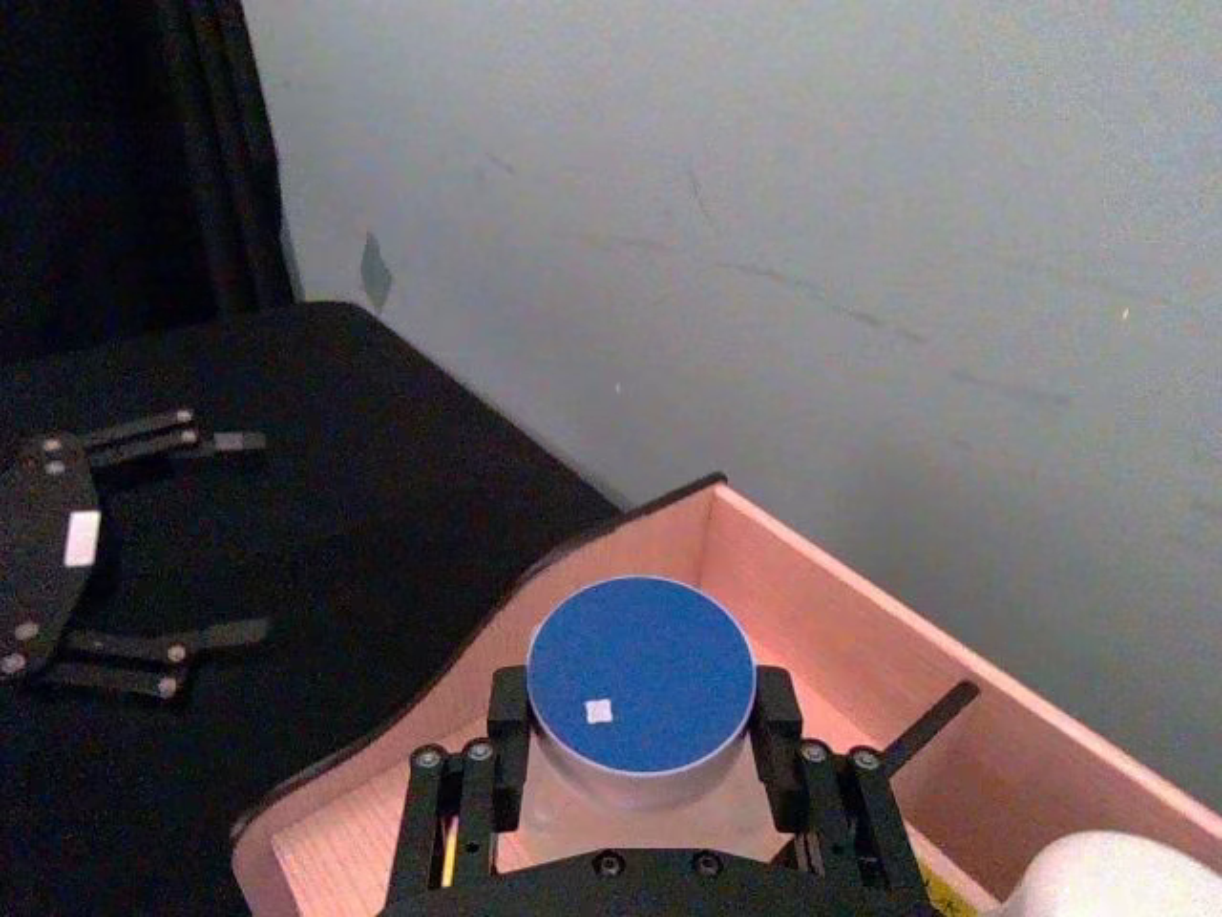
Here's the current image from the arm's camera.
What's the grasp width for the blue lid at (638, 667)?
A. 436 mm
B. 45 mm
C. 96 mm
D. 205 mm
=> B
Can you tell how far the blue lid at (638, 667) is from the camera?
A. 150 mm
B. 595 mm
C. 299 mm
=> A
